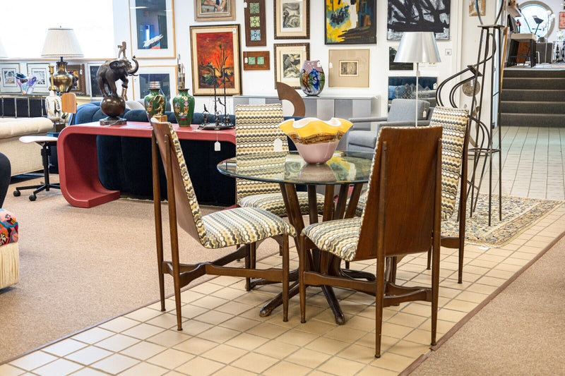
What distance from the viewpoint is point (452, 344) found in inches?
122

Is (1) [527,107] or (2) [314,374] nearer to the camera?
(2) [314,374]

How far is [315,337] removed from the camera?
319 cm

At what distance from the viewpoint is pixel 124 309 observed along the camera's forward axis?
359 centimetres

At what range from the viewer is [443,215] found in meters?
3.76

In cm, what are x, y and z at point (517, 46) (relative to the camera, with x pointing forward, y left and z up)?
(1570, -558, 337)

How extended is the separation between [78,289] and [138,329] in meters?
0.80

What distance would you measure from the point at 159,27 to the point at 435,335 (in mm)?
8294

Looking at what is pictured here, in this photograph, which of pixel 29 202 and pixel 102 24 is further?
pixel 102 24

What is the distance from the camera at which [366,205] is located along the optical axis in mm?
2881

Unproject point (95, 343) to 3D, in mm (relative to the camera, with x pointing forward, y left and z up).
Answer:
(3154, 892, -742)

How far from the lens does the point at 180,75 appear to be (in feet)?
18.9

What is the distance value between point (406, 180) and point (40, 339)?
1.91 meters

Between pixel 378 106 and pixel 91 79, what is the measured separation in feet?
15.8

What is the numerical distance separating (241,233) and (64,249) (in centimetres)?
205

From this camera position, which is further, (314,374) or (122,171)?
(122,171)

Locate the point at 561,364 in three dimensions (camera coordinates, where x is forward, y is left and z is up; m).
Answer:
(2.90, -1.22, -0.77)

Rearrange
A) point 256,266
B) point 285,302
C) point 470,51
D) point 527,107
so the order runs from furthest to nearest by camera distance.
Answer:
point 527,107, point 470,51, point 256,266, point 285,302

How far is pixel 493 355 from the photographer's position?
2990 mm

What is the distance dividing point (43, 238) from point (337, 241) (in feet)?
9.38

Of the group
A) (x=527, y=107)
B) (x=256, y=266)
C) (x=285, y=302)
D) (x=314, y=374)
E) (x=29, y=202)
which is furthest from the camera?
(x=527, y=107)

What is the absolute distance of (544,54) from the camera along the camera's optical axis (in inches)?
747

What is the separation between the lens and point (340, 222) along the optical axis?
3.38 metres
